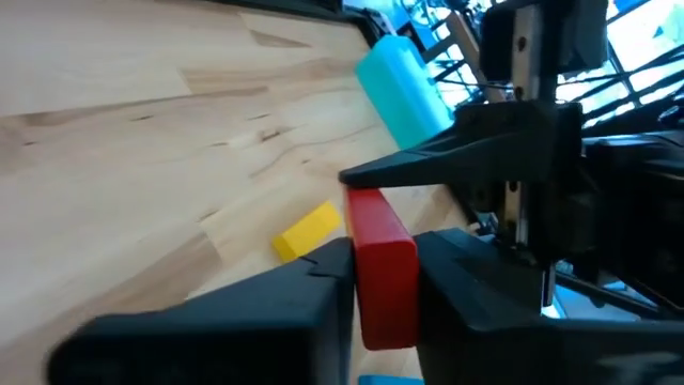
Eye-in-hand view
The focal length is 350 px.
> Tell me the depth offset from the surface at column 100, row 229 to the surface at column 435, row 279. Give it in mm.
-120 mm.
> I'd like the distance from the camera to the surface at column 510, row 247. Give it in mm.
166 mm.
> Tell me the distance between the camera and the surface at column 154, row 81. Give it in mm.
254 mm.
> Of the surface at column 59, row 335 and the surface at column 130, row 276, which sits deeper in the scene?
The surface at column 130, row 276.
